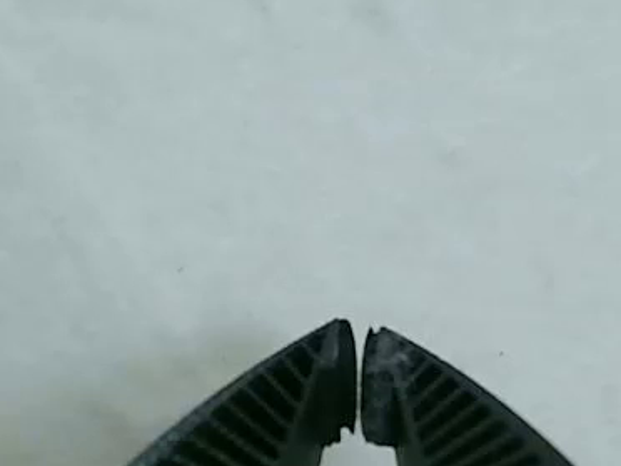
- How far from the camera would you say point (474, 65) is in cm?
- Approx. 16.4 cm
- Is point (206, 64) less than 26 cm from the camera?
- Yep
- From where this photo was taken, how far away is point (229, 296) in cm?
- Approx. 15.1 cm
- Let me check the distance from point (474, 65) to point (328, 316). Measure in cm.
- Approx. 6.3 cm
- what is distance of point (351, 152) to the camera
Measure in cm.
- Approx. 15.9 cm
